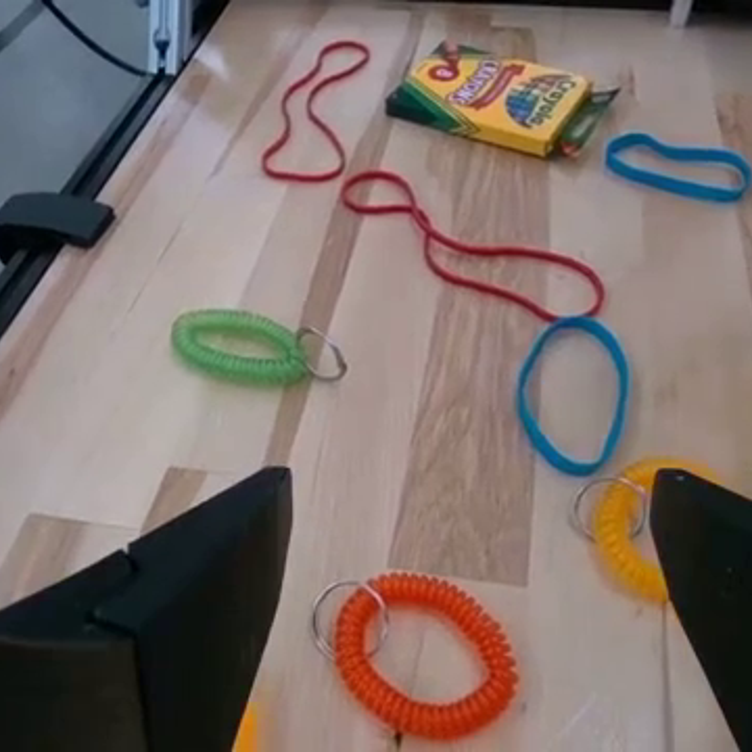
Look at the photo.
If I want a cropped picture showing the green coil located at (266,372) without the orange coil located at (423,719), should I cut from the left or right side?
right
Sweeping your eyes across this photo in one direction, from which side, left or right, should you start so that the orange coil located at (423,719) is seen before the green coil located at (266,372)?
right
If the picture were flipped upside down, would the green coil located at (266,372) be below the orange coil located at (423,719)?
yes
If pixel rows were numbered from the bottom of the photo upward, which of the orange coil located at (423,719) or the green coil located at (266,372) would sit on a higher-numbered row?
the green coil
In a vertically flipped version of this photo, is the yellow-and-green crayon box located at (512,103) on the left or right?
right
